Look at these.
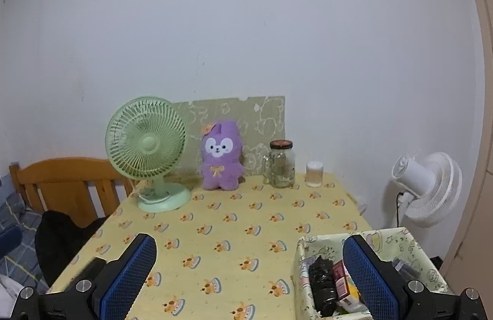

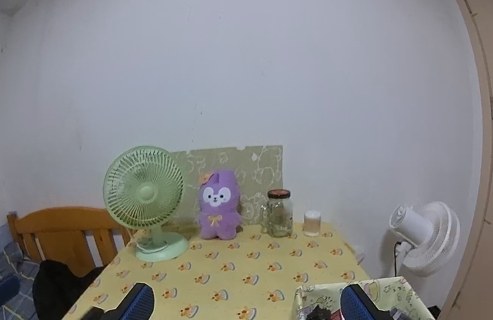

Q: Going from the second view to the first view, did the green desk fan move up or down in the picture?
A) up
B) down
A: A)
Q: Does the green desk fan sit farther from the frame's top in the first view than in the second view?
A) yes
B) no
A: B)
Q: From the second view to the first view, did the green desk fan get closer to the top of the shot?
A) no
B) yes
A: B)
